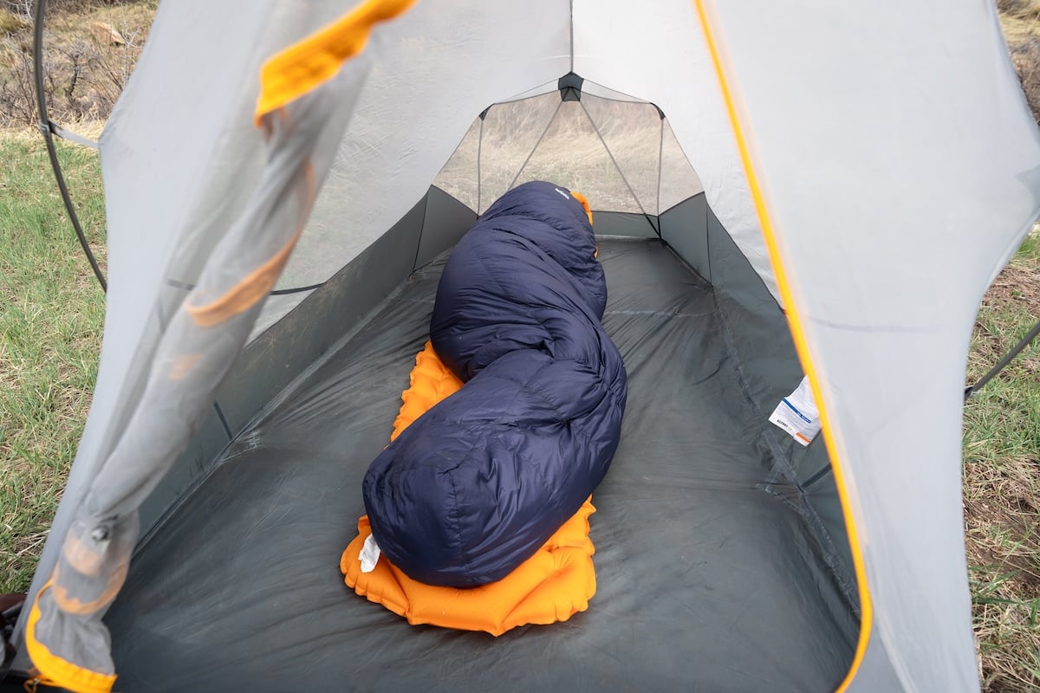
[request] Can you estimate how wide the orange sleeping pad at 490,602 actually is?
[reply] about 1.7 ft
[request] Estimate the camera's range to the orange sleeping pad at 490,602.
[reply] about 5.7 ft
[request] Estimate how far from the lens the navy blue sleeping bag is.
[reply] about 6.3 ft
